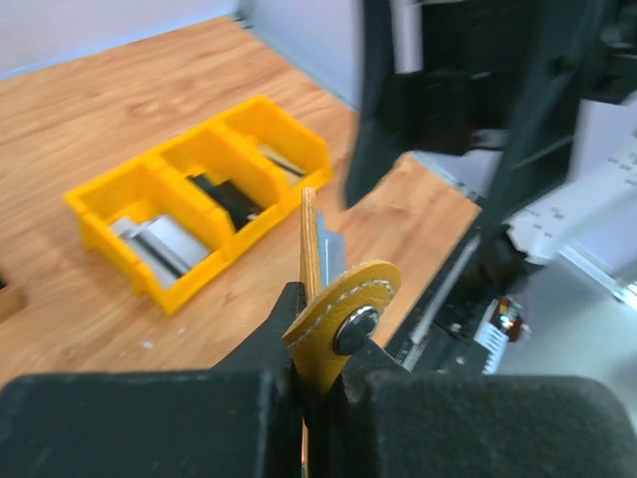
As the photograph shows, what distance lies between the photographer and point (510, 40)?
0.216 metres

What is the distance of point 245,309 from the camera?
1.878 feet

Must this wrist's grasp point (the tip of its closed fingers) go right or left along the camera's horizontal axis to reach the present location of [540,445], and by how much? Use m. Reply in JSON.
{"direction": "right", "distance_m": 0.016}

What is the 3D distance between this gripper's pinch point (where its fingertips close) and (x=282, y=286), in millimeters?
466

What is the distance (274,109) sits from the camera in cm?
71.0

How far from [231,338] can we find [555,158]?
1.428ft

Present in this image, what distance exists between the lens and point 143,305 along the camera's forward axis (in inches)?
20.95

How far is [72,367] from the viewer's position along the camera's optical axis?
0.466 metres

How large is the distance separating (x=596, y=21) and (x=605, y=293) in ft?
2.707

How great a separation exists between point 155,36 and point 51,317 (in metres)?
0.607

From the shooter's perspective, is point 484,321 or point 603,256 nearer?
point 484,321

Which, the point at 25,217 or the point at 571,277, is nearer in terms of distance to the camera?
the point at 25,217

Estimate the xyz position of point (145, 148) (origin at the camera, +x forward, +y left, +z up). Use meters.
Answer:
(0.677, 0.272, 0.141)

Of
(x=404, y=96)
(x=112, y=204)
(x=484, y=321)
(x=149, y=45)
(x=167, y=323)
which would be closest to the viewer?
(x=404, y=96)

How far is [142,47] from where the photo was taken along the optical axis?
0.817 m

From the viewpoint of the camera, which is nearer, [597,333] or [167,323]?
[167,323]

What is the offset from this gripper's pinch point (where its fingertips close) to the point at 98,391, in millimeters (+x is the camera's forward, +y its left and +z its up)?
(-115, 18, 8)

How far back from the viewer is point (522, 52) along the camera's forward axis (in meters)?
0.215

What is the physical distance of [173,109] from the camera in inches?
29.37

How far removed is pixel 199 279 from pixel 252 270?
0.300ft

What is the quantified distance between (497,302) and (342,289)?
0.719 metres

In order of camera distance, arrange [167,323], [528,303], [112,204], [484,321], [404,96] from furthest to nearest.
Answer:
[528,303]
[484,321]
[112,204]
[167,323]
[404,96]

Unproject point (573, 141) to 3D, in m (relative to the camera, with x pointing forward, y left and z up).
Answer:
(0.212, -0.127, 0.048)

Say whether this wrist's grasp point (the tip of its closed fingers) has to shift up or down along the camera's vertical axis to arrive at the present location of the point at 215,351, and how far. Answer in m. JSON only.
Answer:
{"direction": "down", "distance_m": 0.118}

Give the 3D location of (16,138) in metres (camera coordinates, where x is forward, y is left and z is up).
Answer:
(0.611, 0.432, 0.143)

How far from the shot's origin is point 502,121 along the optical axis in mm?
247

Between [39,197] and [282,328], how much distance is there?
0.593 metres
